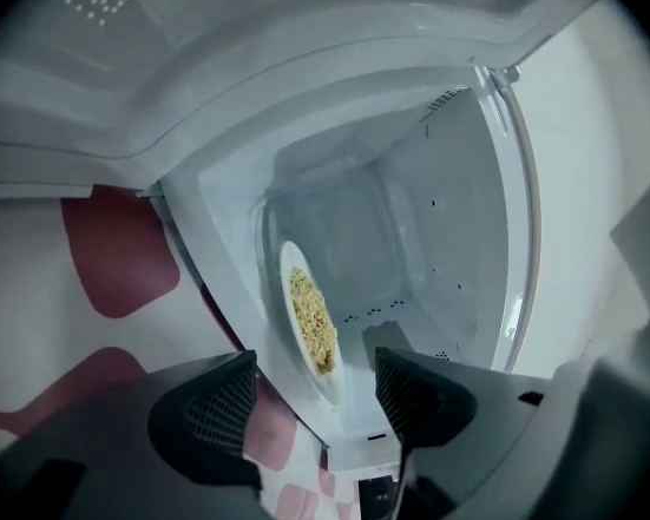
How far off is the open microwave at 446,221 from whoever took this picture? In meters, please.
Approximately 0.180 m.
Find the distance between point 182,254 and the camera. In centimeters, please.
Approximately 10.7 cm.
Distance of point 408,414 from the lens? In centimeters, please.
Approximately 5.8 cm.
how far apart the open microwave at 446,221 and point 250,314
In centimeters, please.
Approximately 21.7 cm.
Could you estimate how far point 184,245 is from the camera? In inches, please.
Approximately 4.3 in.
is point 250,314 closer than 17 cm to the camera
Yes.
